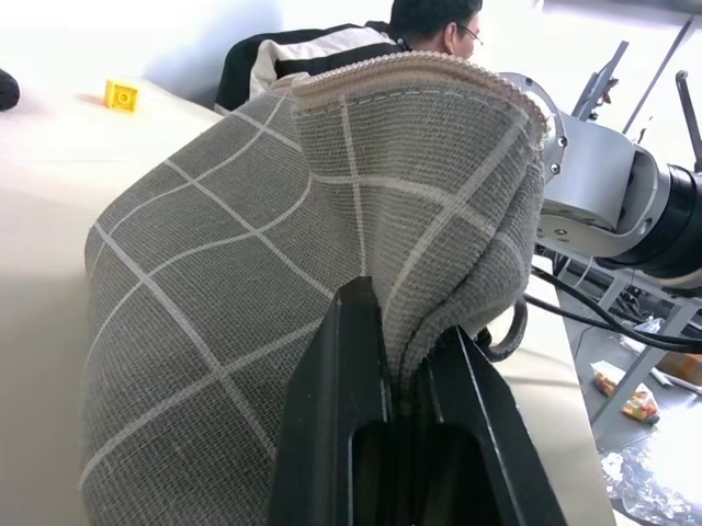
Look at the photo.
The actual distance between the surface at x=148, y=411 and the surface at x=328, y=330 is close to 48 mm.
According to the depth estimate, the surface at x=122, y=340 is 106 mm from the camera.
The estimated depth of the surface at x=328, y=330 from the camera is 66 mm.
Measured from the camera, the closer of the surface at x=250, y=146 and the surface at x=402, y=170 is the surface at x=402, y=170.
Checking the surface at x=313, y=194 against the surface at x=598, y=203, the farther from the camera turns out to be the surface at x=598, y=203.
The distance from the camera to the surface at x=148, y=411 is 88 mm.
